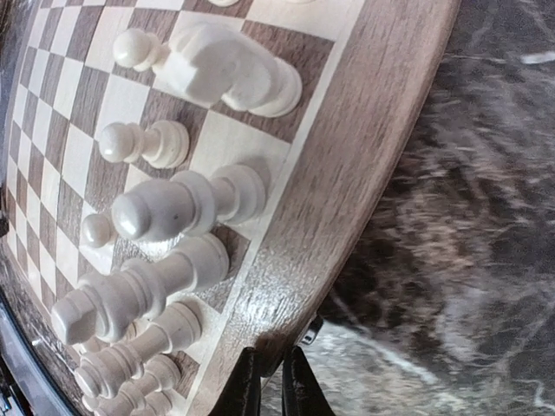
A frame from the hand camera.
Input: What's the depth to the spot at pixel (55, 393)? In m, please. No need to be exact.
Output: 0.31 m
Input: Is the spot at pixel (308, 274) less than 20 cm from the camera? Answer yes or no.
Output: yes
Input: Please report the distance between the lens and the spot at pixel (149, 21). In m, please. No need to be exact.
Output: 0.10 m
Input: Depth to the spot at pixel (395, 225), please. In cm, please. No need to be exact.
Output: 9 cm
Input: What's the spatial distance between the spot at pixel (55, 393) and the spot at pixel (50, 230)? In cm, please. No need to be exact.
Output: 36 cm
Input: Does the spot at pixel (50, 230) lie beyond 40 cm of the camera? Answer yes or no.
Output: no
